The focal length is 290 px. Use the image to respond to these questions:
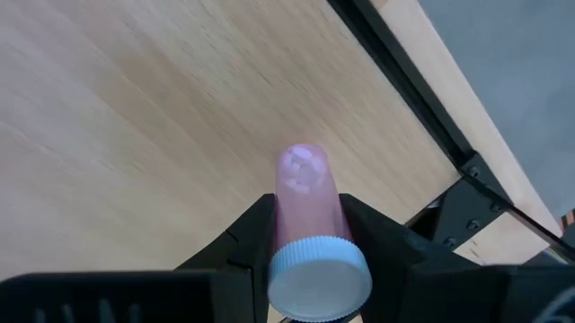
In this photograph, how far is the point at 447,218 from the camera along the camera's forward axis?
19.7 centimetres

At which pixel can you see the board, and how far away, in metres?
(136,135), 0.117 metres

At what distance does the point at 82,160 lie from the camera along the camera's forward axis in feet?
0.389

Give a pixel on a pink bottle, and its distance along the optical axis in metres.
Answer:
[307, 202], 0.096 metres

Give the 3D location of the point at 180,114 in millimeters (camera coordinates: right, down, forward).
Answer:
(-42, -19, 117)

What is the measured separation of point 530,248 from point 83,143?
0.347 m

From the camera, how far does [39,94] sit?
0.347 feet

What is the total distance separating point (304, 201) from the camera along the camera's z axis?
0.317 feet

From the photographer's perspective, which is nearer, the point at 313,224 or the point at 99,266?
the point at 313,224

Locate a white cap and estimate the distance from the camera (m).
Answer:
(319, 277), 0.072 m

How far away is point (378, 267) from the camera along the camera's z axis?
0.233 feet

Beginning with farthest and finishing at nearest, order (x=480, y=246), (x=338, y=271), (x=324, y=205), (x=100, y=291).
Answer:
1. (x=480, y=246)
2. (x=324, y=205)
3. (x=338, y=271)
4. (x=100, y=291)

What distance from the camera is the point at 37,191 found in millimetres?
121

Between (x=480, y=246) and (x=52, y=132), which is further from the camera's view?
(x=480, y=246)

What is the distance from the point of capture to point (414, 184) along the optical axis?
0.150 m

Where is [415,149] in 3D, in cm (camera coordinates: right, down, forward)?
(6.3, -0.6, 14.1)

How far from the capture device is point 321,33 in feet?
0.366

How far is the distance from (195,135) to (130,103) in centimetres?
2.7

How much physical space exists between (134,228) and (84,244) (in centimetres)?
2.5

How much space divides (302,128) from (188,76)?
1.99 inches
